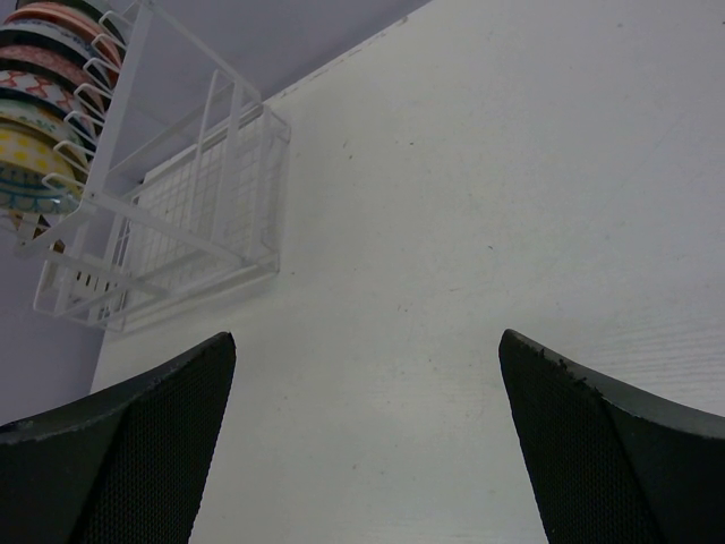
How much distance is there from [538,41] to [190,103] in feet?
1.944

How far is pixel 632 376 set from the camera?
318 millimetres

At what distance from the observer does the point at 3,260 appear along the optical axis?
2.452 ft

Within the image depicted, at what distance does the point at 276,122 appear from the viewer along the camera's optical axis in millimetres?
689

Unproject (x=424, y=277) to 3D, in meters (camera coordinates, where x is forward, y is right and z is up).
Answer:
(0.451, 0.053, 0.002)

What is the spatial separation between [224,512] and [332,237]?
13.36 inches

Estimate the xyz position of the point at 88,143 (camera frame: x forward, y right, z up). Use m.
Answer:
(0.452, -0.290, 0.139)

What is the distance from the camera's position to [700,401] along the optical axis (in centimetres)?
29.1

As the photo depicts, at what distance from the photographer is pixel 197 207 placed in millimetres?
767

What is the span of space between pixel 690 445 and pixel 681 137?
0.382 m

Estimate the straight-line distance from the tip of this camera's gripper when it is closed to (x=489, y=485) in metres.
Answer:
0.264

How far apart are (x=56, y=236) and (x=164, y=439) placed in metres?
0.432

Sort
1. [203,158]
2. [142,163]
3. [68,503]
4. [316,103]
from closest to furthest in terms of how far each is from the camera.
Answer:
[68,503] < [316,103] < [203,158] < [142,163]

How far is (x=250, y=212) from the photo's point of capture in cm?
66.9

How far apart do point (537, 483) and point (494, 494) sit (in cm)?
25.5

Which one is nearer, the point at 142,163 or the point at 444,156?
the point at 444,156

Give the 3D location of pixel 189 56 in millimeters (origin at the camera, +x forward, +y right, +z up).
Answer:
(698, -288, 353)

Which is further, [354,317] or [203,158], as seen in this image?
[203,158]

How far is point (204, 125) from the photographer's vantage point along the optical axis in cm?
58.5

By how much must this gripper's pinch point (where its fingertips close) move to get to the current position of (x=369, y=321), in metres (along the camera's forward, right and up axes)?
(0.322, 0.000, -0.027)

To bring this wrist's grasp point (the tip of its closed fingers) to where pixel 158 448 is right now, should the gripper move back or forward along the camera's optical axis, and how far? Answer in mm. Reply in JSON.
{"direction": "back", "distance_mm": 53}

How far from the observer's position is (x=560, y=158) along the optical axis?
1.343 ft

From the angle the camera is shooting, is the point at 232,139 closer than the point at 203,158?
Yes

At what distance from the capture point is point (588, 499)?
92 millimetres

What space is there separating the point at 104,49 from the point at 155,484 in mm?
544

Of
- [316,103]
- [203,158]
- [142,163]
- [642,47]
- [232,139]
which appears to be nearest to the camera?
[642,47]

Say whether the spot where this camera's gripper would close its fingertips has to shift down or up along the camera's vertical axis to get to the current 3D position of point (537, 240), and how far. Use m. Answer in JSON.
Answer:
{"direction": "up", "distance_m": 0.052}
